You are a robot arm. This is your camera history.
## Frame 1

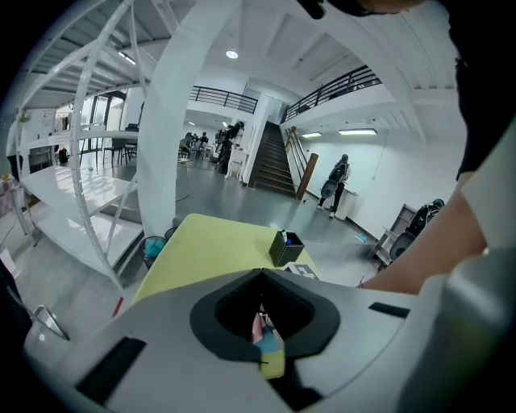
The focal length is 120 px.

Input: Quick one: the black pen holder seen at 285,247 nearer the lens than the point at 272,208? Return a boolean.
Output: True
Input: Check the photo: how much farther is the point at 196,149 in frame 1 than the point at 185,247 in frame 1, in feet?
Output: 12.7 ft
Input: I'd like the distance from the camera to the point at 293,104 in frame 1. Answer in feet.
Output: 14.8 ft
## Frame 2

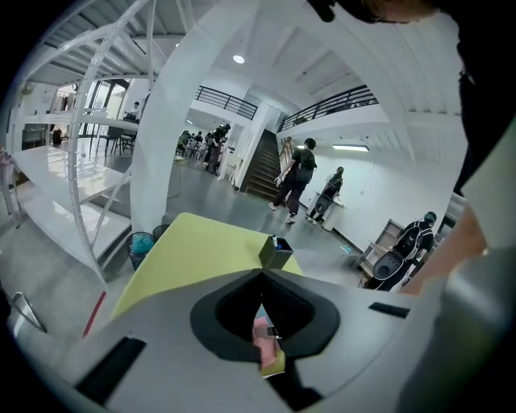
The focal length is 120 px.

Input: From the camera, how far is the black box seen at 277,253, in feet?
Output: 1.4 ft
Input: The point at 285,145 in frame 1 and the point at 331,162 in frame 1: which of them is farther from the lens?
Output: The point at 285,145 in frame 1
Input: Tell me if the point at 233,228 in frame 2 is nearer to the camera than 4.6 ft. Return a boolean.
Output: True
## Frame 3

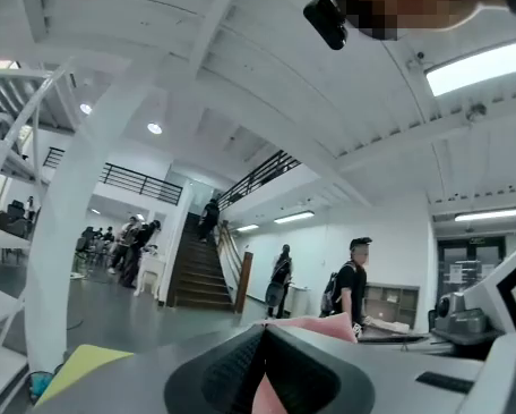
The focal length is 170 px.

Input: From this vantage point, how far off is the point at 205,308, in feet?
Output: 8.9 ft
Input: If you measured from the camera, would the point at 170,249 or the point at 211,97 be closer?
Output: The point at 211,97
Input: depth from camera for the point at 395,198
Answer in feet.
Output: 8.3 ft
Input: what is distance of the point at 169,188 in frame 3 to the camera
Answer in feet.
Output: 19.2 ft
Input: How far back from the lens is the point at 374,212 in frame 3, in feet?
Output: 9.0 ft
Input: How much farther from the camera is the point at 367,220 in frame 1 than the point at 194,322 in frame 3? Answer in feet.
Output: 1.1 ft
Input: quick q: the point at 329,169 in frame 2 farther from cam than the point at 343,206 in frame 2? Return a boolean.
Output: True
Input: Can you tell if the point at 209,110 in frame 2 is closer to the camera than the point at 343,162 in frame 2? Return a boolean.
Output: False
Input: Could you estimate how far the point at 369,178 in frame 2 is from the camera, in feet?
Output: 7.8 ft
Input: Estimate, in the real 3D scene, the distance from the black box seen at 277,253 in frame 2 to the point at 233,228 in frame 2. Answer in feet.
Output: 1.0 ft
